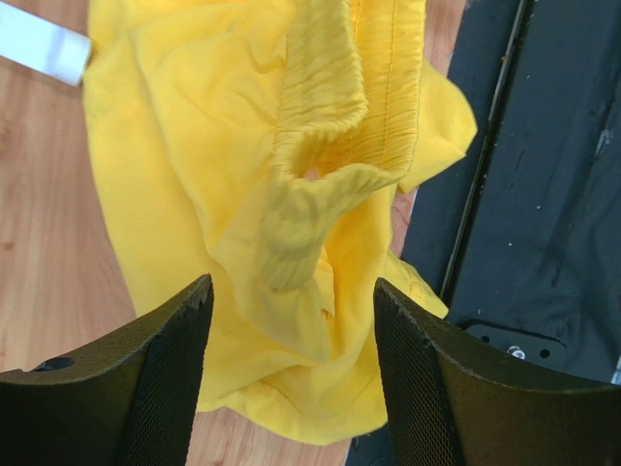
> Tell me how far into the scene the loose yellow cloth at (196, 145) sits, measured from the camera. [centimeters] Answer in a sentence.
Relative to the camera, the loose yellow cloth at (196, 145) sits at a depth of 20.7 centimetres.
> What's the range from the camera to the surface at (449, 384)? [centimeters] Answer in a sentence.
The camera sees the surface at (449, 384) at a depth of 7.7 centimetres.
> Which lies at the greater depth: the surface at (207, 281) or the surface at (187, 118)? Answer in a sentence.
Of the surface at (207, 281) and the surface at (187, 118), the one with the larger depth is the surface at (187, 118).
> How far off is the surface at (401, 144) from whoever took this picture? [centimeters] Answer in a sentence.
In camera coordinates, the surface at (401, 144) has a depth of 19.2 centimetres.
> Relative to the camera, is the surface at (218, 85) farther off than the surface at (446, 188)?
no
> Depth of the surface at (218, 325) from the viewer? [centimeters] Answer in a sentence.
Seen from the camera, the surface at (218, 325) lies at a depth of 21.9 centimetres.
